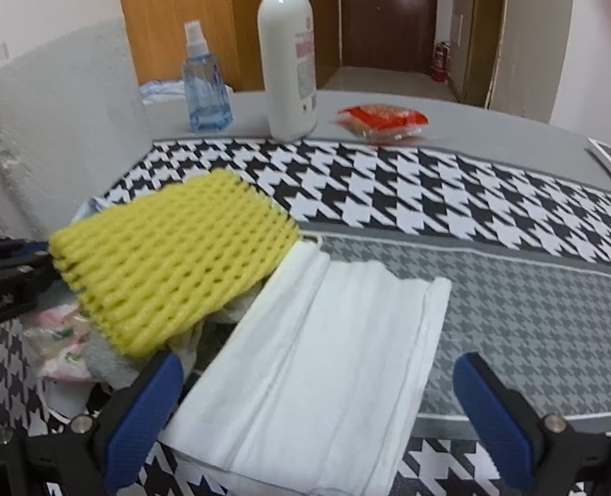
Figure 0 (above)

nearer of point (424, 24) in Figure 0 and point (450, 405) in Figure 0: point (450, 405) in Figure 0
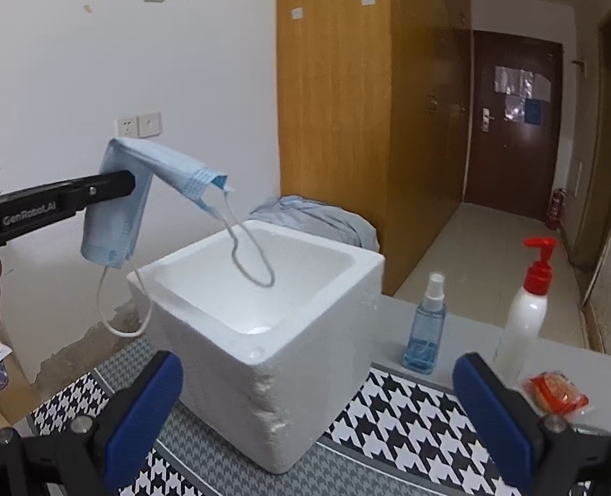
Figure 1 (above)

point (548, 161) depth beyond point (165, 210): 154.8 cm
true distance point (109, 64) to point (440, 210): 244.0 cm
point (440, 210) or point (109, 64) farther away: point (440, 210)
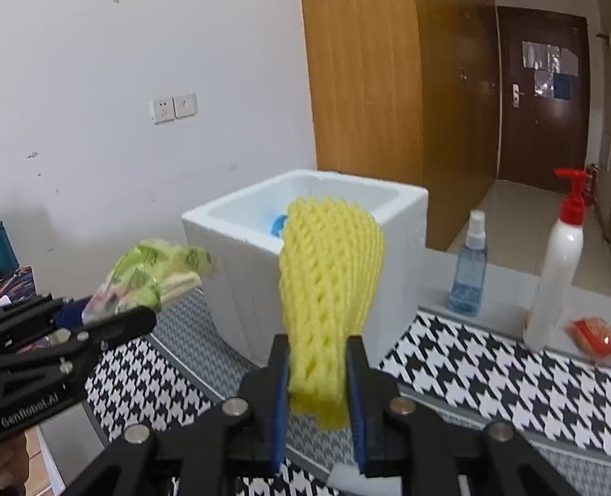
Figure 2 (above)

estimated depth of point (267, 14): 118.0 cm
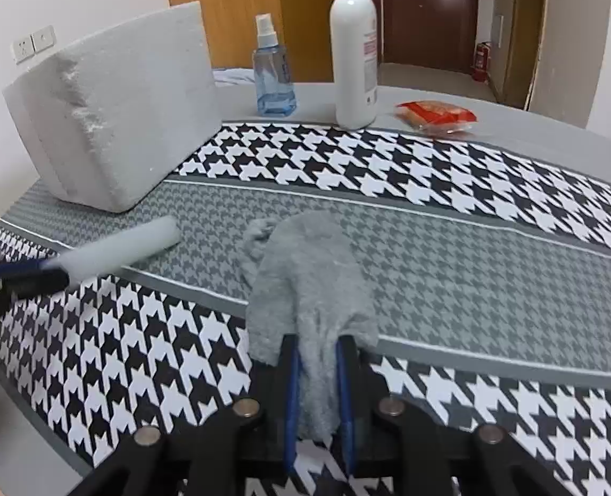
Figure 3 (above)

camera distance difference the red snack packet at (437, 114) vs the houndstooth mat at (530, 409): 18.0 cm
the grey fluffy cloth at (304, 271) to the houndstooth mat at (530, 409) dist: 13.2 cm
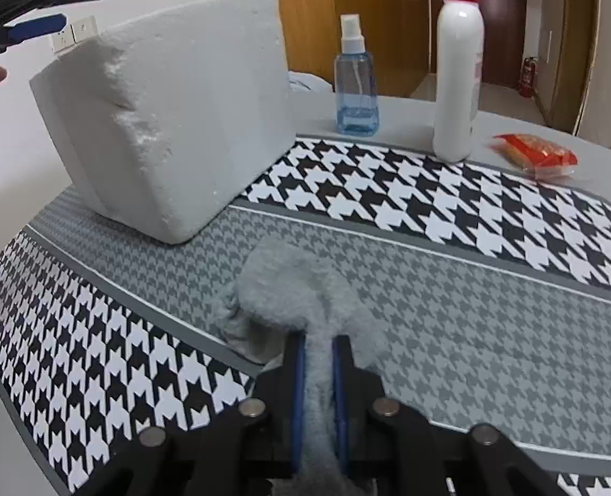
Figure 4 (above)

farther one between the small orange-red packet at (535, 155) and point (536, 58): point (536, 58)
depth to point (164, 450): 6.0 cm
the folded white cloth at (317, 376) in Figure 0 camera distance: 12.9 cm
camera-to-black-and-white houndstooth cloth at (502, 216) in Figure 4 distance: 21.0 cm
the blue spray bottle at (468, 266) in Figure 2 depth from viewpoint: 34.4 cm
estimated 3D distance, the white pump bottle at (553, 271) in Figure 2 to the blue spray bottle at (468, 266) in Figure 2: 10.8 cm
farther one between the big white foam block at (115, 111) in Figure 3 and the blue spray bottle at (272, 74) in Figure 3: the blue spray bottle
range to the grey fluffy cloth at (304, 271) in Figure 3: 14.3 cm
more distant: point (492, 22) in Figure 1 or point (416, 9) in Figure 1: point (492, 22) in Figure 1
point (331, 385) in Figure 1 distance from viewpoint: 27.3 cm
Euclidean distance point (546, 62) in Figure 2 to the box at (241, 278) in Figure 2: 381.4 cm
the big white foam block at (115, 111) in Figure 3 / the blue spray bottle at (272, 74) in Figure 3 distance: 19.0 cm
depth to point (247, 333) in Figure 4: 16.0 cm
